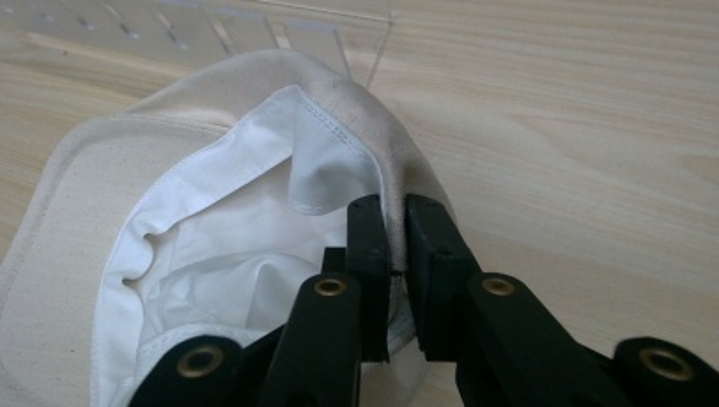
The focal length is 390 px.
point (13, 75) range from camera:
11.8 inches
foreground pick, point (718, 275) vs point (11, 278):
point (718, 275)
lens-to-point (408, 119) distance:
9.0 inches
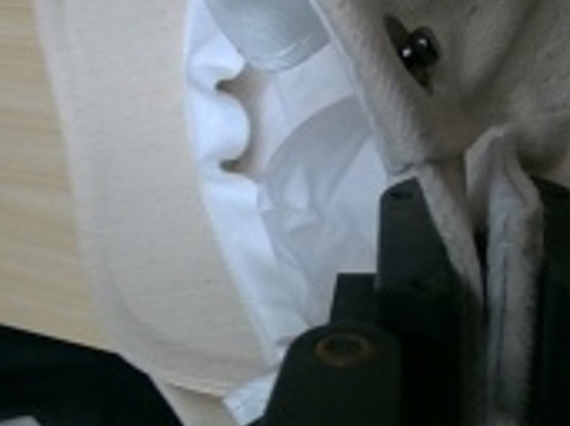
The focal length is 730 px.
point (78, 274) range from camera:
13.4 inches
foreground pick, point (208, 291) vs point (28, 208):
point (208, 291)
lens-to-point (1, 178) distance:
13.6 inches
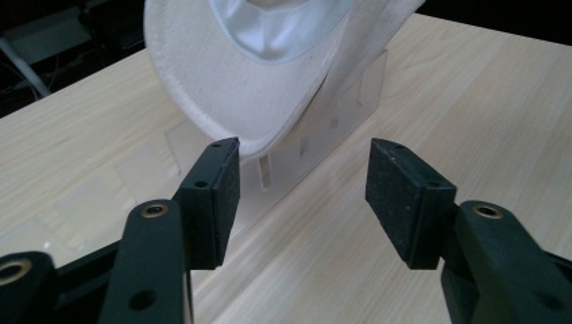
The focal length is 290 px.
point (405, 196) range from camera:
3.3 inches
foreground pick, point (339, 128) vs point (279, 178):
point (279, 178)
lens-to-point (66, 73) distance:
57.0 inches
